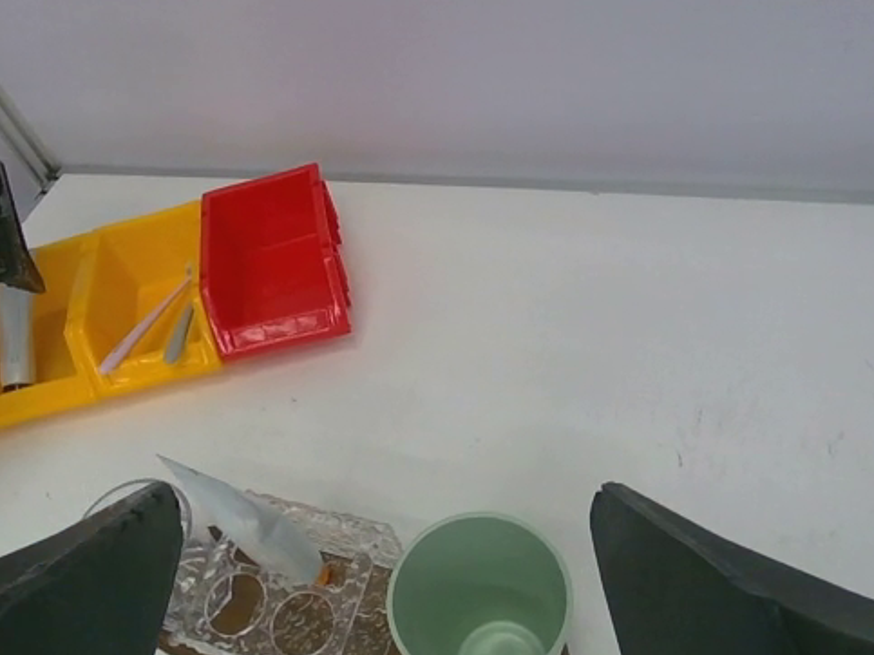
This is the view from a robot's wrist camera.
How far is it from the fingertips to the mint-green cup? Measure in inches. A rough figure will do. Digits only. 11
